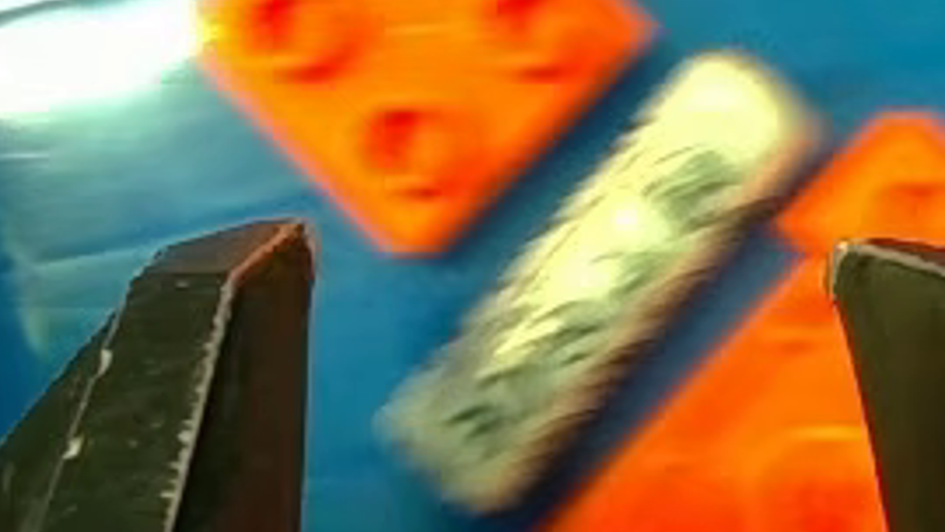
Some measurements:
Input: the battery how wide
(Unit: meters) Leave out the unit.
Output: 0.014
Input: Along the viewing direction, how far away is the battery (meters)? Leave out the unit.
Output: 0.132
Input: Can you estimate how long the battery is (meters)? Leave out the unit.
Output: 0.051
